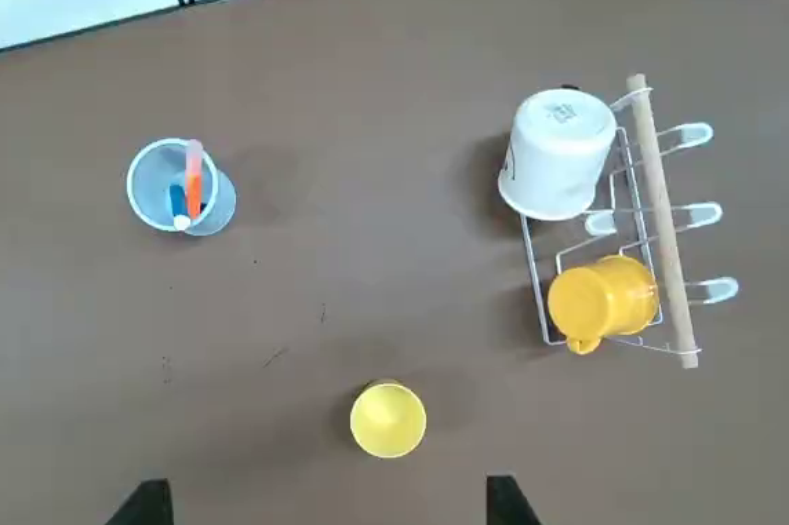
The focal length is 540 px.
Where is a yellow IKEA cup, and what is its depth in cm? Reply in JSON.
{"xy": [604, 298], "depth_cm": 45.1}
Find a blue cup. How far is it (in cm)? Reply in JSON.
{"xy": [157, 167], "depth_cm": 54.3}
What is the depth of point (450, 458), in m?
0.620
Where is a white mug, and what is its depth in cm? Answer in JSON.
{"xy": [562, 128], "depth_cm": 45.3}
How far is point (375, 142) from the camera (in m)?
0.610
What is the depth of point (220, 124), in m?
0.611
